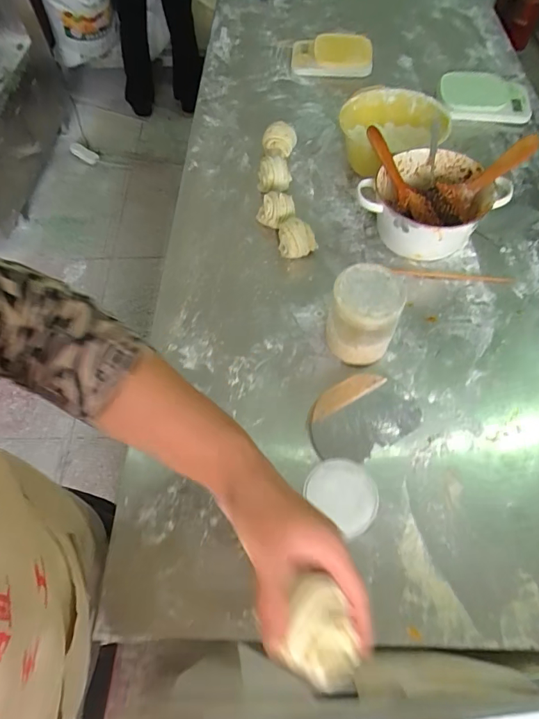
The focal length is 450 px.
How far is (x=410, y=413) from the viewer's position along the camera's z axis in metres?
0.63

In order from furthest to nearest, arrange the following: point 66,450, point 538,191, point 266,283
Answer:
point 66,450, point 538,191, point 266,283

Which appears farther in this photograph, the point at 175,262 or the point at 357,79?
the point at 357,79

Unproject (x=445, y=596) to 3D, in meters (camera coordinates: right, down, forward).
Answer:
(0.204, 0.274, 0.518)

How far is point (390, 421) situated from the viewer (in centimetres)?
62.5

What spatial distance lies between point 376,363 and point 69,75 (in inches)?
98.47

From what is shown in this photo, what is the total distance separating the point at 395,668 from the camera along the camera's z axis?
47.0 cm

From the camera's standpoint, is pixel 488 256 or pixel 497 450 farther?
pixel 488 256

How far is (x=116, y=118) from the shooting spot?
2104 millimetres

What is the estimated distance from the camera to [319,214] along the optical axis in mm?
825

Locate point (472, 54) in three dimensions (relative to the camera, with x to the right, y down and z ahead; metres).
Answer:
(0.497, -0.746, 1.094)

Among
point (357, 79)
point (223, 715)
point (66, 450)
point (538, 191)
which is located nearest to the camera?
point (223, 715)

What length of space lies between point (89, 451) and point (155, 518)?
0.94m

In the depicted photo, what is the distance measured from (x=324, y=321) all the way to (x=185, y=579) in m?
0.42

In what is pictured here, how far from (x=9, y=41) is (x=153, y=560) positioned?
2.27 m

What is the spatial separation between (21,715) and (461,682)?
41.5cm

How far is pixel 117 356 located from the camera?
13.97 inches

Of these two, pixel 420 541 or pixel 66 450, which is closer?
pixel 420 541

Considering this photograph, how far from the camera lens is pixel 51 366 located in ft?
1.15

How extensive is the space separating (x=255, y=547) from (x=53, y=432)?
1.29 metres

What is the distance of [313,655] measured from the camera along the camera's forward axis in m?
0.30

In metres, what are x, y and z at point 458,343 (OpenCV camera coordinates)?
(0.292, -0.024, 0.692)

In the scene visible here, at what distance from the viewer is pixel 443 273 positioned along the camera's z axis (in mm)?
762
